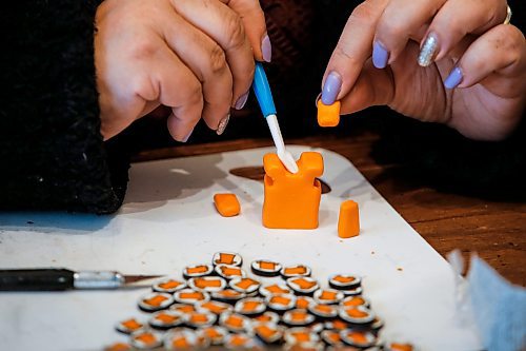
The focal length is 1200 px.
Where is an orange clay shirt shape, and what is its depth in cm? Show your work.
Position in the image: (292, 192)
Endpoints: (285, 228), (303, 153)
Apparent size = sqrt((303 - 285)^2 + (228 - 153)^2) = 77 px
Actual size: about 3.0 cm
Depth = focal length * actual size / apparent size = 1200 * 3.0 / 77 = 46.8 cm
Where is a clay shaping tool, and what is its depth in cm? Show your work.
Position in the image: (271, 116)
Endpoints: (256, 62), (290, 172)
Apparent size = sqrt((290 - 256)^2 + (172 - 62)^2) = 115 px
Actual size: about 4.7 cm
Depth = focal length * actual size / apparent size = 1200 * 4.7 / 115 = 49.0 cm
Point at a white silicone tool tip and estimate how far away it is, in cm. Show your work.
Position in the image: (281, 144)
Endpoints: (268, 115), (294, 173)
Apparent size = sqrt((294 - 268)^2 + (173 - 115)^2) = 64 px
Actual size: about 2.5 cm
Depth = focal length * actual size / apparent size = 1200 * 2.5 / 64 = 46.9 cm
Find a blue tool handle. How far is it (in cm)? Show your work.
Position in the image: (263, 91)
Endpoints: (256, 62), (268, 114)
Apparent size = sqrt((268 - 256)^2 + (114 - 62)^2) = 53 px
Actual size: about 2.2 cm
Depth = focal length * actual size / apparent size = 1200 * 2.2 / 53 = 49.8 cm
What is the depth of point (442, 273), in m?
0.434
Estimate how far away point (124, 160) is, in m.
0.505
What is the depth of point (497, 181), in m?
0.506
